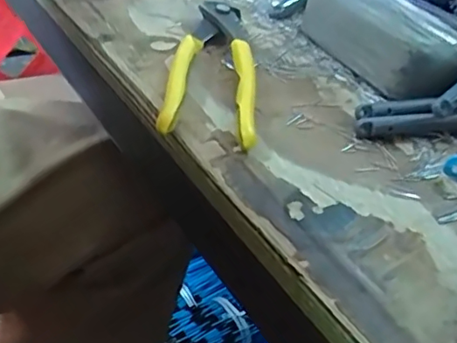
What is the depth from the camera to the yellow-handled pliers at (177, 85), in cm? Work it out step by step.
Edge pixels: (238, 10), (238, 141)
Physical span parallel to the image plane ≈ 7.5 cm
Apparent span = 141 - 10 = 131 px
Focal length ≈ 560 px
Depth = focal length * physical span / apparent span = 560 * 7.5 / 131 = 32.1 cm
